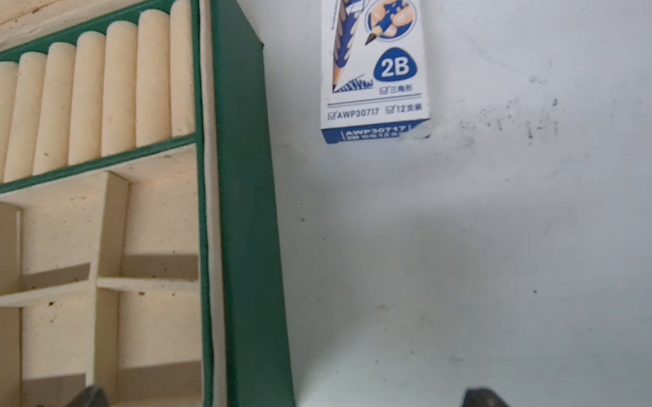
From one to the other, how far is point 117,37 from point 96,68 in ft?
0.052

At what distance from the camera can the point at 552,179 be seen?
18.3 centimetres

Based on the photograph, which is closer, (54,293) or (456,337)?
(54,293)

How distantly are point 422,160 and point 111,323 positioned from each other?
0.466 feet

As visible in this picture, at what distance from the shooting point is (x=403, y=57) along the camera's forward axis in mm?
193

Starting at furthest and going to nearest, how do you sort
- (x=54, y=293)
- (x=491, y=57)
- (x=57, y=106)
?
(x=491, y=57)
(x=57, y=106)
(x=54, y=293)

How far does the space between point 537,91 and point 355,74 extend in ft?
0.254

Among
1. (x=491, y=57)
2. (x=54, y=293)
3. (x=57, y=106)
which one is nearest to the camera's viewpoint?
(x=54, y=293)

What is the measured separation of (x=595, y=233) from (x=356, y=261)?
0.090 metres

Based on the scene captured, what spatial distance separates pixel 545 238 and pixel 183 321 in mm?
141

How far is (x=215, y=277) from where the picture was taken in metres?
0.137

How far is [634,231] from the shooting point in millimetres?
174

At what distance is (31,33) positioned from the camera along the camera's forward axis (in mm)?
182

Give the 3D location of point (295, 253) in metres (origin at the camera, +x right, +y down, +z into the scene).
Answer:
(-0.014, 0.021, 0.197)

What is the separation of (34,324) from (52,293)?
0.026 meters

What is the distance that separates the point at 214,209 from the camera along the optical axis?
143 mm

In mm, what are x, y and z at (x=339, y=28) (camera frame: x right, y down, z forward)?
(6, -79, 203)

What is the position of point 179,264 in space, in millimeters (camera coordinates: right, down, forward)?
(-56, 21, 158)

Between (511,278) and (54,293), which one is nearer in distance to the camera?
(54,293)

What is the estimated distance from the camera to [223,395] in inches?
5.16

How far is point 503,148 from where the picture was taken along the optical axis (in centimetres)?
18.9

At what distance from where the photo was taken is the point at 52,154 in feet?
0.552

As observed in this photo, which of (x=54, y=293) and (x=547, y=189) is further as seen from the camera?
(x=547, y=189)
